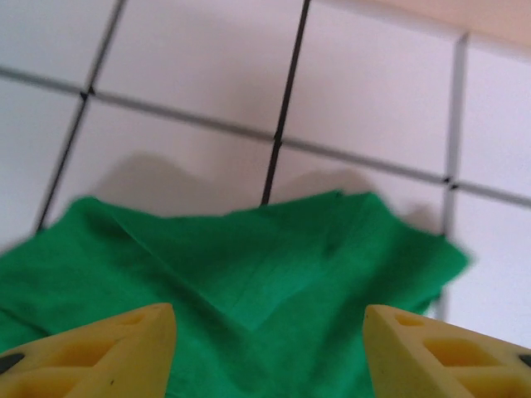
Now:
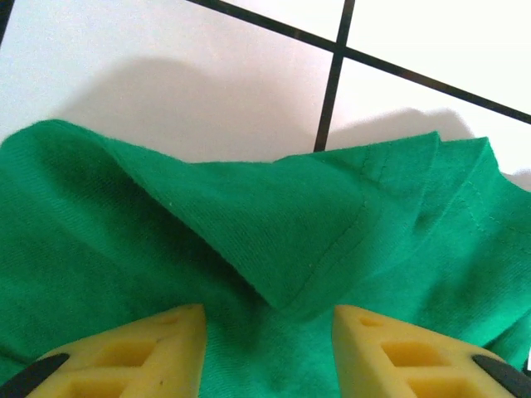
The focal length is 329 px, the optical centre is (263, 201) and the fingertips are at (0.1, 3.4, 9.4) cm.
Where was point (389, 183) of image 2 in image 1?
[301, 226]
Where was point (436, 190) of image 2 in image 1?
[337, 228]
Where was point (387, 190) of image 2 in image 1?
[299, 231]
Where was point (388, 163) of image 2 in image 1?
[300, 213]
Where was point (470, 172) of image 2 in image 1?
[359, 215]
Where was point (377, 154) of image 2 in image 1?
[293, 207]
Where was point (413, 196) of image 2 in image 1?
[318, 234]
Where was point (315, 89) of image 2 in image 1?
[260, 166]
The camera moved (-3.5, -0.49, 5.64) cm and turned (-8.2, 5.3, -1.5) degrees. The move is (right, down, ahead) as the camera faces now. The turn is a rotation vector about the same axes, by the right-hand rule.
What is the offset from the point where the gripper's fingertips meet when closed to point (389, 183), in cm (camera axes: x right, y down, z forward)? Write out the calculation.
Match in image 1: (301, 226)
Lens distortion: small
Without the rotation = (301, 226) rotated by (8.2, -5.3, 1.5) degrees = (270, 179)
Disparity in x = 270 − 389 = -119 px
Pixels from centre = 270 − 263 = 7 px
Depth = (focal length × move right − pixels from centre × move ahead) / disparity = (329 × (-3.5) − 7 × 5.64) / (-119) = (-1151.5 − 39.48) / (-119) = -1190.98 / (-119) = 10.0 cm
Right of the camera = (x − centre x) × depth / focal length = (389 − 263) × 10.0 / 329 = 3.8 cm
Down from the camera = (y − centre y) × depth / focal length = (183 − 201) × 10.0 / 329 = -0.5 cm
Offset = (right, down, depth) − fingertips = (3.8, -0.5, 10.0) − (0.1, 3.4, 9.4) = (3.7, -3.9, 0.6) cm
Between the fingers? no
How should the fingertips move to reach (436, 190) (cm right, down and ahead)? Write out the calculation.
Match in image 1: (337, 228)
Lens distortion: small
Without the rotation = (337, 228) rotated by (8.2, -5.3, 1.5) degrees = (305, 182)
Disparity in x = 305 − 436 = -131 px
Pixels from centre = 305 − 263 = 42 px
Depth = (focal length × move right − pixels from centre × move ahead) / disparity = (329 × (-3.5) − 42 × 5.64) / (-131) = (-1151.5 − 236.88) / (-131) = -1388.38 / (-131) = 10.6 cm
Right of the camera = (x − centre x) × depth / focal length = (436 − 263) × 10.6 / 329 = 5.6 cm
Down from the camera = (y − centre y) × depth / focal length = (190 − 201) × 10.6 / 329 = -0.4 cm
Offset = (right, down, depth) − fingertips = (5.6, -0.4, 10.6) − (0.1, 3.4, 9.4) = (5.5, -3.8, 1.2) cm
Between the fingers? no
